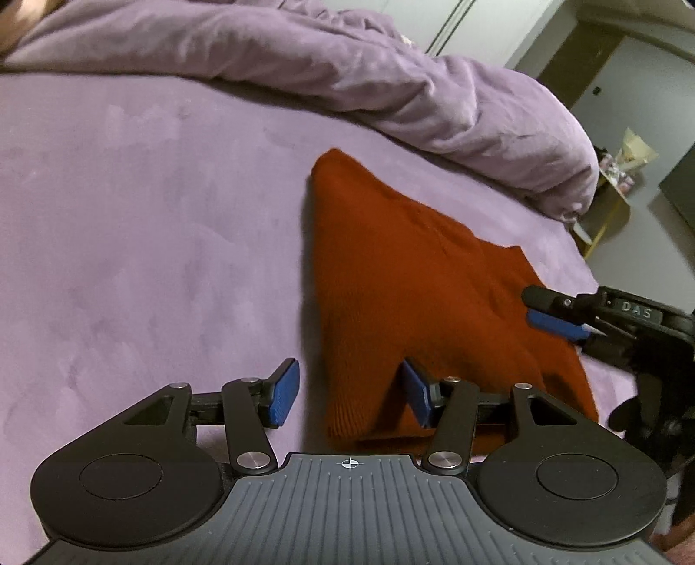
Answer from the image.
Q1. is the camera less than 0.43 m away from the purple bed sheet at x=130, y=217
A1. Yes.

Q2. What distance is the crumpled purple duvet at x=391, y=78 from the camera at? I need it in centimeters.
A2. Approx. 43.0 cm.

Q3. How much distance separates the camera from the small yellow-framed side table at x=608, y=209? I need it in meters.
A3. Approx. 1.666 m.

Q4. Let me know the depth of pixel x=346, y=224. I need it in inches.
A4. Approx. 9.4 in.

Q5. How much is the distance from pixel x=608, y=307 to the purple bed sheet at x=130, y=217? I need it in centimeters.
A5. Approx. 34.5 cm.

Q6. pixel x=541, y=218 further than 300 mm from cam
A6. Yes.

